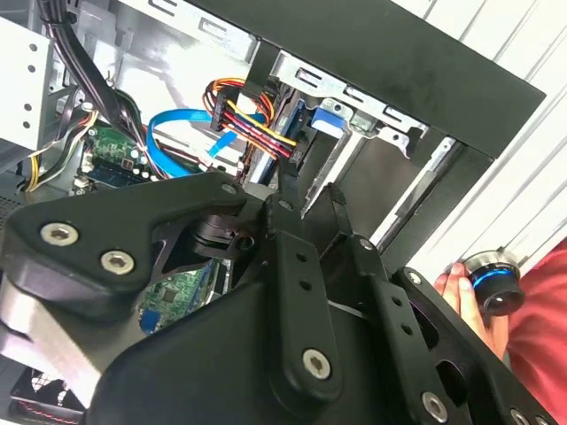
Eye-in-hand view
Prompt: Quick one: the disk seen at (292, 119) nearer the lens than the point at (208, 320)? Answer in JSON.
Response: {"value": false}

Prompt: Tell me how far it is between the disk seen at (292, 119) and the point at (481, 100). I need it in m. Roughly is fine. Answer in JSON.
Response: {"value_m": 0.09}

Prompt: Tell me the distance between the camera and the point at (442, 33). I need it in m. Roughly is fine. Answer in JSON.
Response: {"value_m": 0.15}

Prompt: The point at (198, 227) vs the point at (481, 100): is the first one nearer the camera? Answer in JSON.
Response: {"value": true}

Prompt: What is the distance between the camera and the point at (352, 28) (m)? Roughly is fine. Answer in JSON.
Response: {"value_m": 0.15}

